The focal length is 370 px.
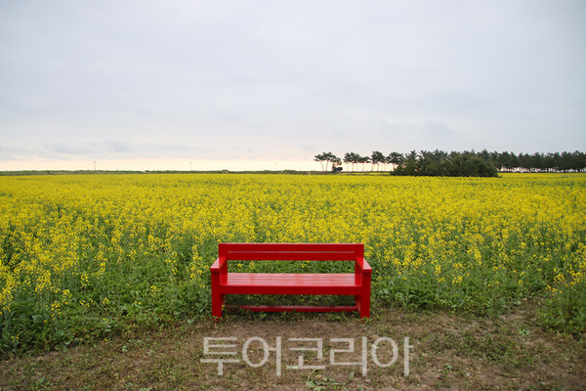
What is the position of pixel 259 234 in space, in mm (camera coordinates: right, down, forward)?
(-908, 1040, 9945)

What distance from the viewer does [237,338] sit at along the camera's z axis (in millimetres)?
4906

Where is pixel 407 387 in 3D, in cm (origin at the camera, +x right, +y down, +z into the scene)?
(121, 202, 388)

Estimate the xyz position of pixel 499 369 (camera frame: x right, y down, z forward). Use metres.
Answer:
(2.34, 1.97, 4.18)

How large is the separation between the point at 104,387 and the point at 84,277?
3107 millimetres

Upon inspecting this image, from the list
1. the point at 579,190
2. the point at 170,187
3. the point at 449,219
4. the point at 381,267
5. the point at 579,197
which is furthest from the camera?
the point at 170,187

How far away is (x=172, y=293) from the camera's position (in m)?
6.03

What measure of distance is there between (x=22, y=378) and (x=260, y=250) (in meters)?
3.17

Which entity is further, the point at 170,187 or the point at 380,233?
the point at 170,187

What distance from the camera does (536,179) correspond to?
37781 mm

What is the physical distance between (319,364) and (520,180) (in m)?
36.7

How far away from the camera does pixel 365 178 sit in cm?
4028

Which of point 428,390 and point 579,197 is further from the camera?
point 579,197

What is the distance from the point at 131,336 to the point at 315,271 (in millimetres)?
3409

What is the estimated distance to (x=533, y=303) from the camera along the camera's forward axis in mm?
6059

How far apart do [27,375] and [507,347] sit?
224 inches

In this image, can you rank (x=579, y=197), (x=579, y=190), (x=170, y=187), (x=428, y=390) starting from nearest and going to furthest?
(x=428, y=390) → (x=579, y=197) → (x=579, y=190) → (x=170, y=187)

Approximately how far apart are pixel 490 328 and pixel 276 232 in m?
5.80

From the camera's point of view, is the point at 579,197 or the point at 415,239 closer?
the point at 415,239

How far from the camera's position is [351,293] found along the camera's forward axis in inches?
211

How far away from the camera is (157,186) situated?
26.9 m

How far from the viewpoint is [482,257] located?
26.6ft

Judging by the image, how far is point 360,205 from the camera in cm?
1454
